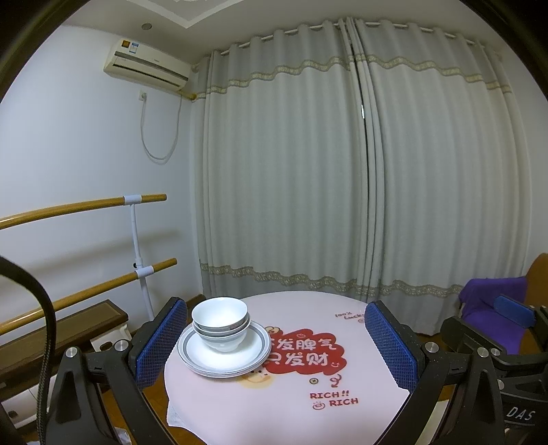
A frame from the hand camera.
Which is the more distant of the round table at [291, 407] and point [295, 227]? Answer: The more distant is point [295, 227].
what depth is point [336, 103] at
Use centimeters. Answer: Roughly 134.8 centimeters.
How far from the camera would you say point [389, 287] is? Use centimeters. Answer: About 141.0 centimeters from the camera.
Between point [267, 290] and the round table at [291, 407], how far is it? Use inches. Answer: Somewhere around 63.0 inches.
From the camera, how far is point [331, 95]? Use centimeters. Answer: Around 135.5 centimeters.
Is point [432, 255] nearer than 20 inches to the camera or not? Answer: no
